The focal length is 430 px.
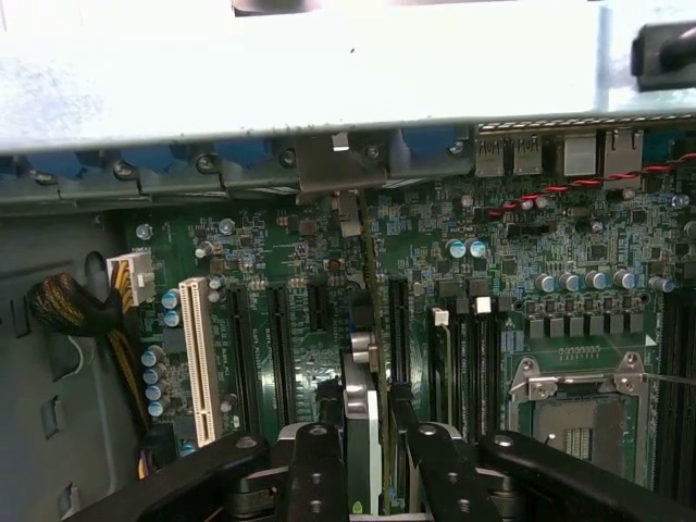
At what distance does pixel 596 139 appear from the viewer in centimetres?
18.5

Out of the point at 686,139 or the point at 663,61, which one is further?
the point at 686,139

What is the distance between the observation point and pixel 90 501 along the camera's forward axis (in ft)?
0.611

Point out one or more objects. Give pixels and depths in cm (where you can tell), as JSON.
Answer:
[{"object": "gpu", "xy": [363, 419]}, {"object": "green motherboard", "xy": [315, 282], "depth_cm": 21.5}]

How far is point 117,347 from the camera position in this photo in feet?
0.669

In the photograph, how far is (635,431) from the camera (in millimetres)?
231

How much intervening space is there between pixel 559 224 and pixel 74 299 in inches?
8.57

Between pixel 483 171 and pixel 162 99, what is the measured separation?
0.530ft

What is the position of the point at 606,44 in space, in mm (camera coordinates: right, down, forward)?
(39, -33, 63)

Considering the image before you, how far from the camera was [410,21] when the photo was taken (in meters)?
0.062

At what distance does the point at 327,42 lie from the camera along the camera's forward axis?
2.43 inches

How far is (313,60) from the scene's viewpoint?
0.062 metres

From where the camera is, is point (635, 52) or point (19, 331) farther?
point (19, 331)

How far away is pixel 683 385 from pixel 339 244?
0.199 metres

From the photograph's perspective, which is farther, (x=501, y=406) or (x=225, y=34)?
(x=501, y=406)

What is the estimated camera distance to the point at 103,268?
205mm

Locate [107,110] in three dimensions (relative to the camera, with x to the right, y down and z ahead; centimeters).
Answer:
(-3.5, -2.3, 6.3)

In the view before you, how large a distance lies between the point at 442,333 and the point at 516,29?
6.30 inches
